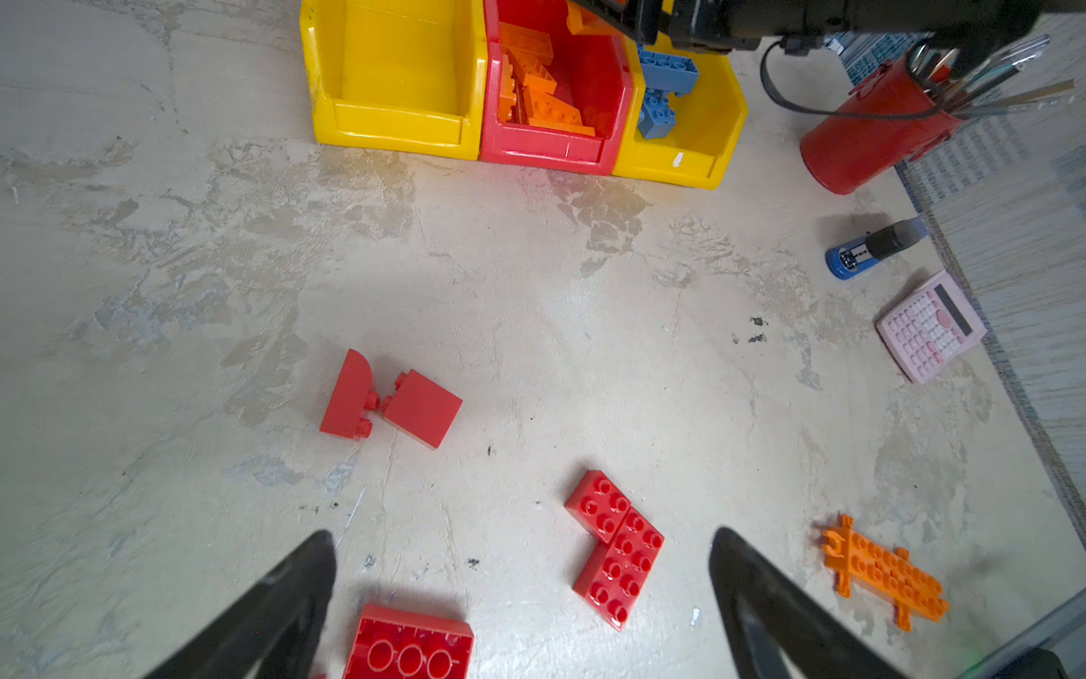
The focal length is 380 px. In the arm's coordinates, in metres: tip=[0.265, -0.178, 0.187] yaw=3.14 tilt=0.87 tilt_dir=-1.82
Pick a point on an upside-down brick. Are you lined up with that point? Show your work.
Upside-down brick: at (409, 644)
Spot straight below the gripper: (443, 509)
Gap right in the picture ≈ -0.016 m
Gap up in the picture ≈ -0.061 m
Picture right, in the arm's axes = (cos(yaw), sin(yaw)) = (cos(3.14), sin(3.14)) = (-1.000, 0.002)
Picture up, in the arm's axes = (-sin(yaw), cos(yaw)) = (-0.002, -1.000)
Move = gap right × picture right + gap up × picture up = -0.016 × (-1.000, 0.002) + (-0.061) × (-0.002, -1.000) = (0.016, 0.061) m
New position = tip + move = (0.265, -0.178) + (0.016, 0.061) = (0.281, -0.117) m
Distance to move = √(0.016² + 0.061²) = 0.063 m
Lined up (within 0.02 m)? 0.063 ≥ 0.02, so no
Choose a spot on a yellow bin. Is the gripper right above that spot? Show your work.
Yellow bin: at (714, 126)
Spot straight below the gripper: (443, 509)
Gap right in the picture ≈ 0.235 m
Gap up in the picture ≈ 0.318 m
Picture right, in the arm's axes = (cos(yaw), sin(yaw)) = (cos(3.14), sin(3.14)) = (-1.000, 0.002)
Picture up, in the arm's axes = (-sin(yaw), cos(yaw)) = (-0.002, -1.000)
Move = gap right × picture right + gap up × picture up = 0.235 × (-1.000, 0.002) + 0.318 × (-0.002, -1.000) = (-0.236, -0.318) m
New position = tip + move = (0.265, -0.178) + (-0.236, -0.318) = (0.029, -0.496) m
Distance to move = √((-0.236)² + (-0.318)²) = 0.396 m
Lined up (within 0.02 m)? 0.396 ≥ 0.02, so no
